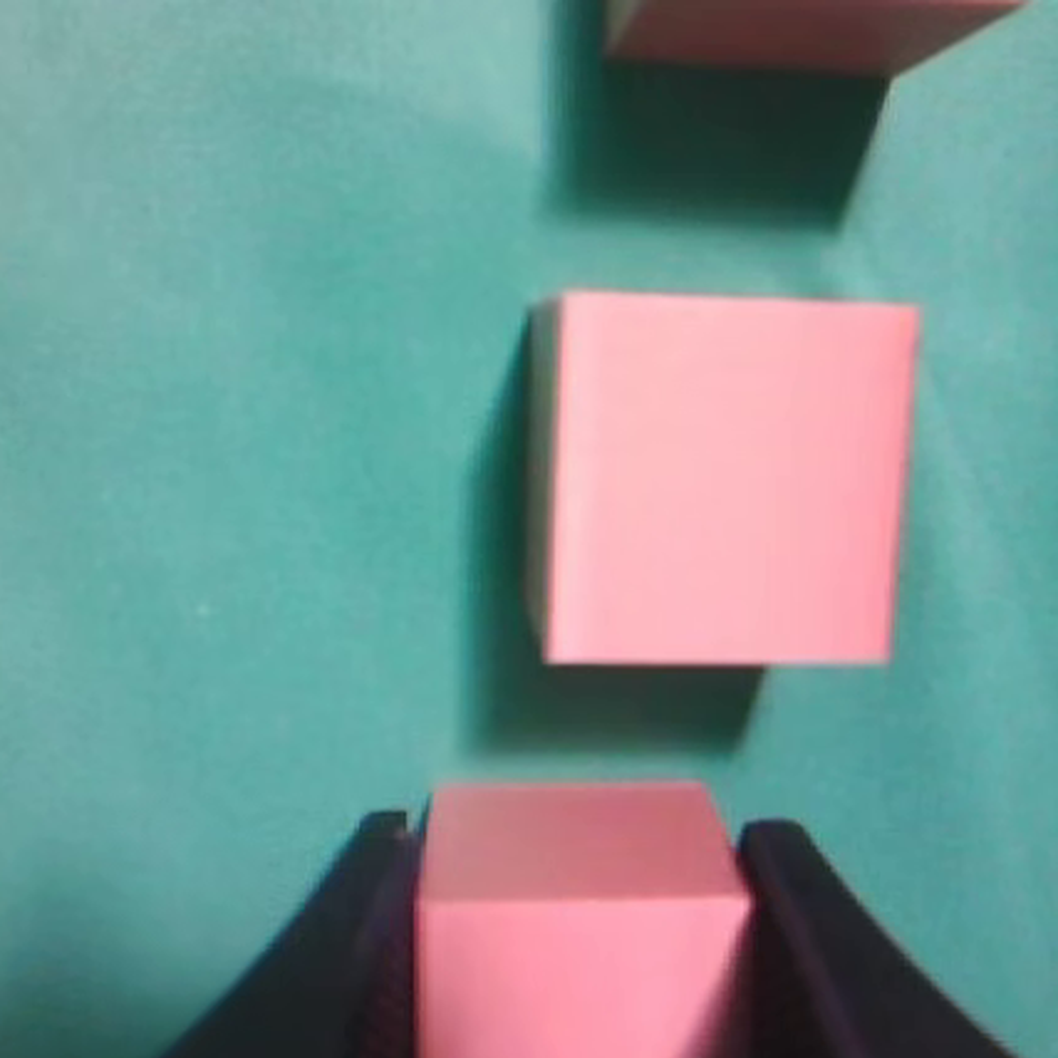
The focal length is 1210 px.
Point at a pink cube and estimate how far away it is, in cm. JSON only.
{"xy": [578, 994], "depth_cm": 10.5}
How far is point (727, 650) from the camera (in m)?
0.102
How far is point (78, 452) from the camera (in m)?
0.120
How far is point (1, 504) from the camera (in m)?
0.120
